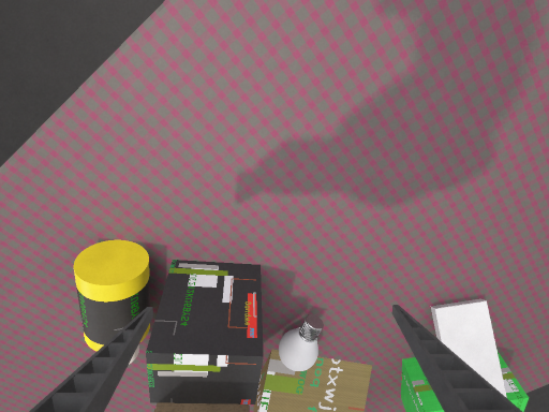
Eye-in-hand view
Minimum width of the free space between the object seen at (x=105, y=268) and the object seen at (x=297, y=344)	113 mm
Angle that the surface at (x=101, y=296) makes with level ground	1 degree
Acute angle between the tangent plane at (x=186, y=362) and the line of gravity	90 degrees
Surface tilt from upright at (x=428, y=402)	0 degrees
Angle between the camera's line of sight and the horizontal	58 degrees
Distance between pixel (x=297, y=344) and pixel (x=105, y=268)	169 mm
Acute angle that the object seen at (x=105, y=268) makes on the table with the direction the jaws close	80 degrees
